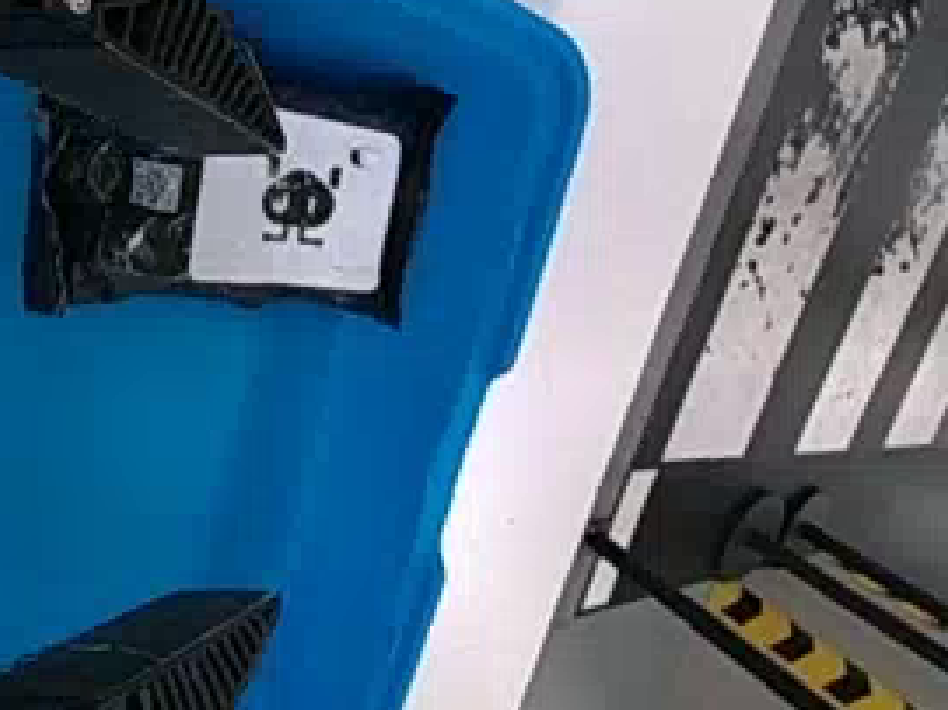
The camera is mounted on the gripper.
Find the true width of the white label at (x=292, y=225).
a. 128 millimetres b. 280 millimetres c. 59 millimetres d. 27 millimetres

c.

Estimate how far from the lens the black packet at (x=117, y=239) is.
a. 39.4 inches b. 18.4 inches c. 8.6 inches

c.

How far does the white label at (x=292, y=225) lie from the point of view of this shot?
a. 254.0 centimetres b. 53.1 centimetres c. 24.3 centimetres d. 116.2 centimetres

c.

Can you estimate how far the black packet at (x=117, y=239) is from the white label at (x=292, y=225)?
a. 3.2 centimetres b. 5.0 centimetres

b.

